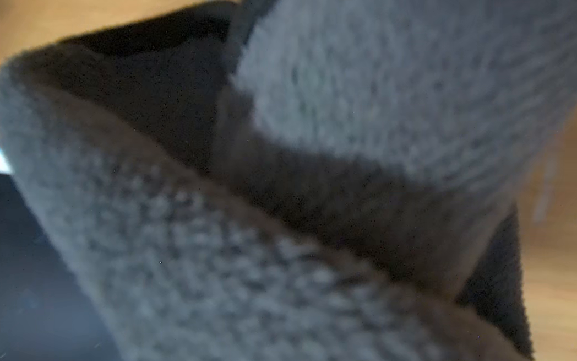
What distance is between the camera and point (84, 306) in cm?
20.1

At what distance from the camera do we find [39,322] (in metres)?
0.209

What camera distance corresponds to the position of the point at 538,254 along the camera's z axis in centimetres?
13.9

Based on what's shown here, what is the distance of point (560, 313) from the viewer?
0.136m

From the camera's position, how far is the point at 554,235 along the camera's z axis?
13.8 centimetres

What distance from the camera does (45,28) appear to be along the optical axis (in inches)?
8.19

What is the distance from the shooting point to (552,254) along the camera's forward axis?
0.451 ft

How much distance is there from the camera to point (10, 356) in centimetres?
21.6
